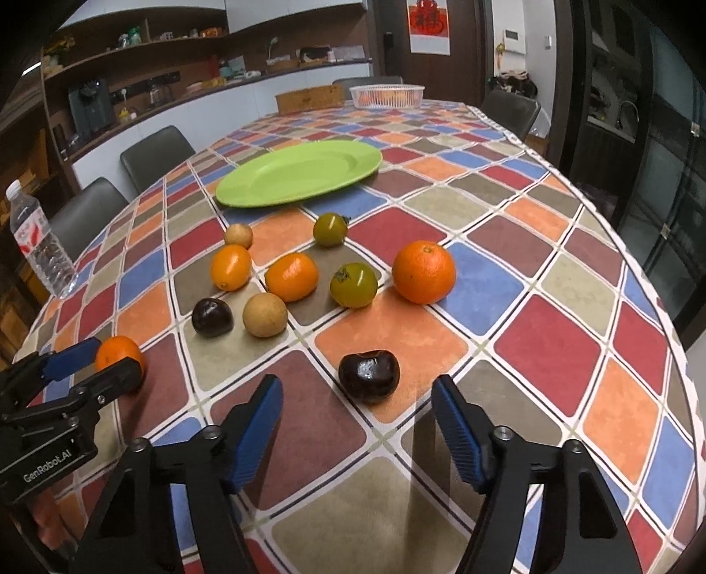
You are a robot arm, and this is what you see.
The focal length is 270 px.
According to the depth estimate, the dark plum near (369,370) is 12.0 cm from the camera.
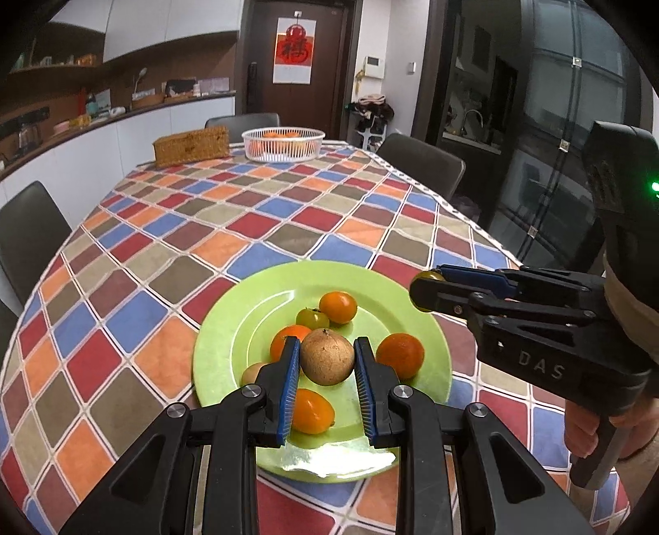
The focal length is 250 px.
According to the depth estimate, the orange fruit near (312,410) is 14.9 cm from the camera.
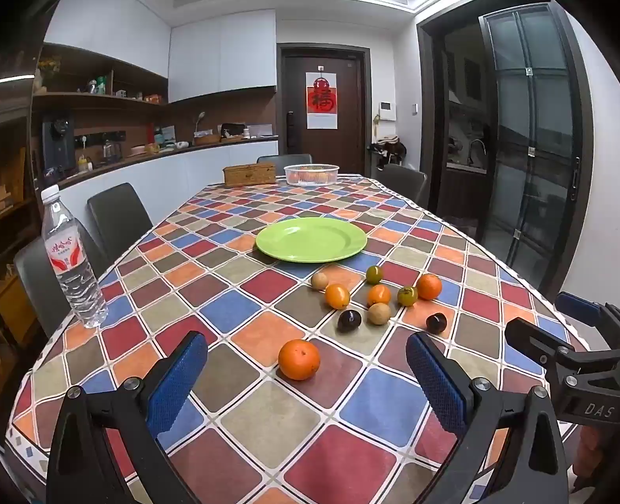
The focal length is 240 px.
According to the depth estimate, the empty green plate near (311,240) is 50.3 cm from the camera.
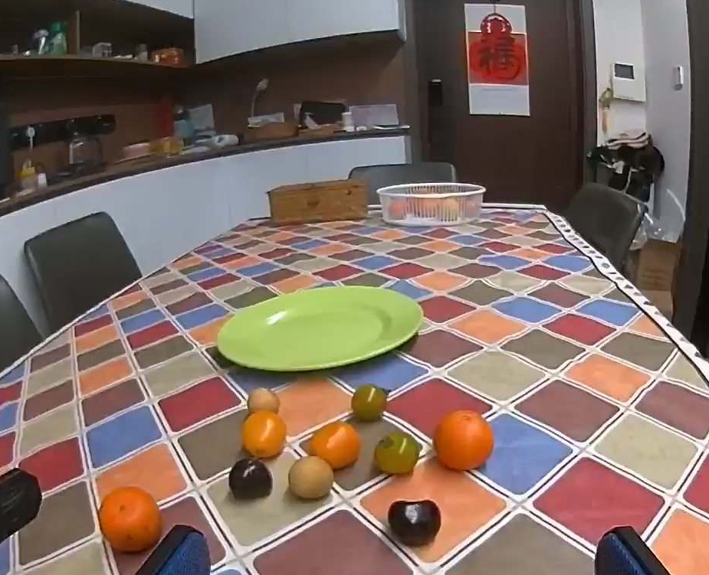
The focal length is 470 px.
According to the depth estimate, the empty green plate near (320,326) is 53.0 cm from the camera.
